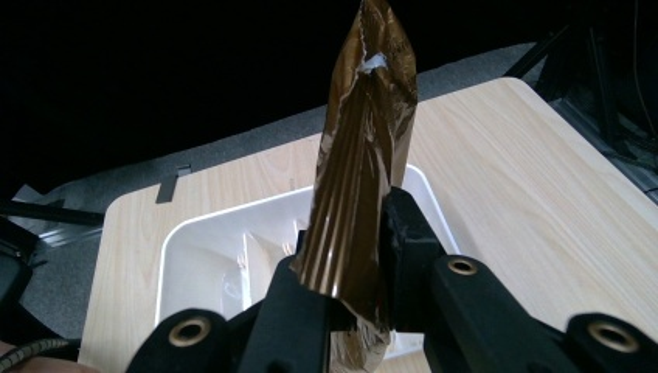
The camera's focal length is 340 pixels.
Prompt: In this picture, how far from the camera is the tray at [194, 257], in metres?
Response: About 0.325m

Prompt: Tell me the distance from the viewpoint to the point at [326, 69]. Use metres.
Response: About 1.117m

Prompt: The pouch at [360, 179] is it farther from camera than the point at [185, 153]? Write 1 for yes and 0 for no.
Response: 0

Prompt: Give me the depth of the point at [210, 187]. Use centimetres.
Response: About 45.5cm

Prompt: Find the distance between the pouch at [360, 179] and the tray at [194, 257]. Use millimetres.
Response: About 297mm

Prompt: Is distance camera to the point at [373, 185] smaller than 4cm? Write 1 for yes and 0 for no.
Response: 0

